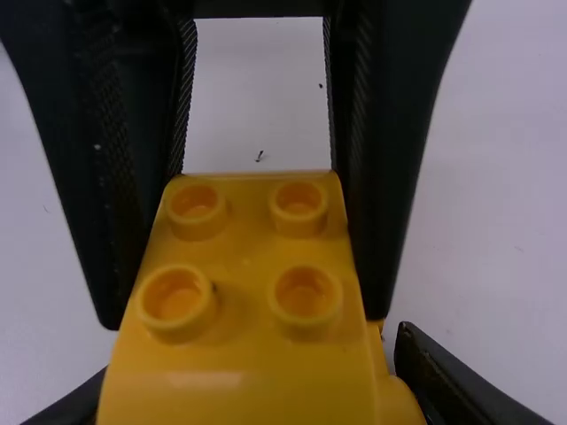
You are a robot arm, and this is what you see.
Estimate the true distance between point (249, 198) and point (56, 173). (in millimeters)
29 mm.
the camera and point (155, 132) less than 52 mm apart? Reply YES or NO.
NO.
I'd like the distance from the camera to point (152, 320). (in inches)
2 in.
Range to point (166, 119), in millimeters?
75 mm.
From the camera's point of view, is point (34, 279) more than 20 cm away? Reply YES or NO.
NO.
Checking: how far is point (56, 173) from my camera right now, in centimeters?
5 cm.
